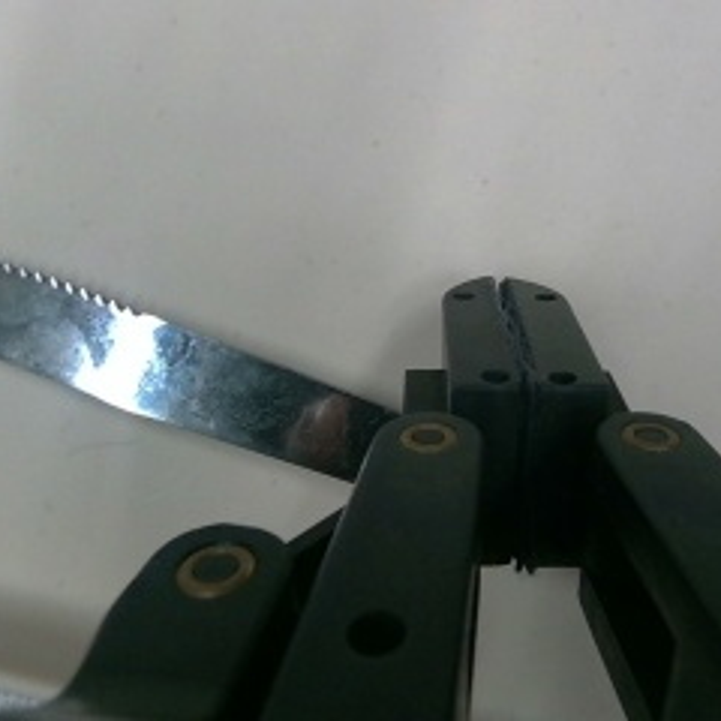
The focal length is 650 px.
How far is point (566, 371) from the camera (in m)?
0.081
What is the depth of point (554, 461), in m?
0.080
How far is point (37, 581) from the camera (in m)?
0.105
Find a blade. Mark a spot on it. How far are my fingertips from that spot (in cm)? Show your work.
Where the fingertips would meet: at (512, 372), depth ~ 11.2 cm
Blade: at (22, 316), depth ~ 10.3 cm
Ahead = object depth - fingertip depth = 10.3 - 11.2 = -0.9 cm
Right of the fingertips ~ -7.9 cm
Down from the fingertips ~ -0.9 cm
Distance = sqrt(ahead**2 + right**2 + down**2) = sqrt((-0.9)**2 + (-7.9)**2 + (-0.9)**2) = 8.0 cm
